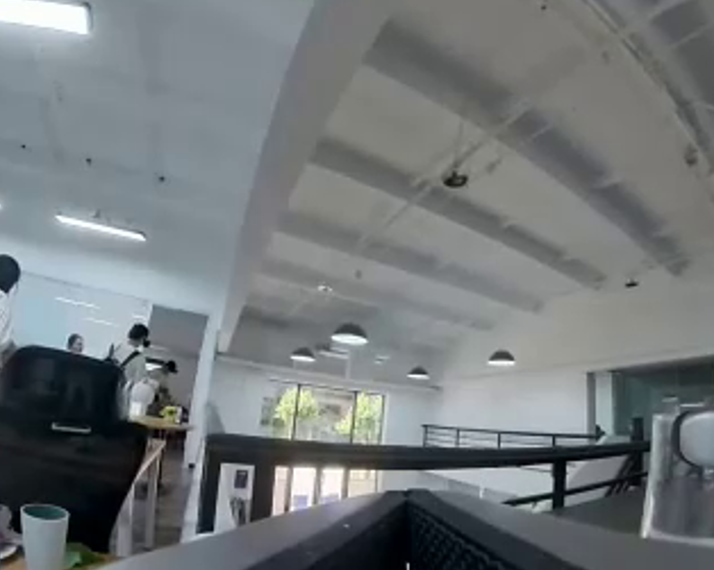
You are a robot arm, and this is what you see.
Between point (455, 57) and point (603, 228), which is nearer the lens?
point (455, 57)

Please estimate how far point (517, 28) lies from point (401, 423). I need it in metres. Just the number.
6.32

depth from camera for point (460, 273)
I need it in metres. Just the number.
5.63

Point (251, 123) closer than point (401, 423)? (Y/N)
Y.

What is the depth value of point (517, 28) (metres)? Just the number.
1.95

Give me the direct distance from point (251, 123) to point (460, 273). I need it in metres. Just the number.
3.90

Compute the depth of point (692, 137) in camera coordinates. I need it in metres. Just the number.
1.91

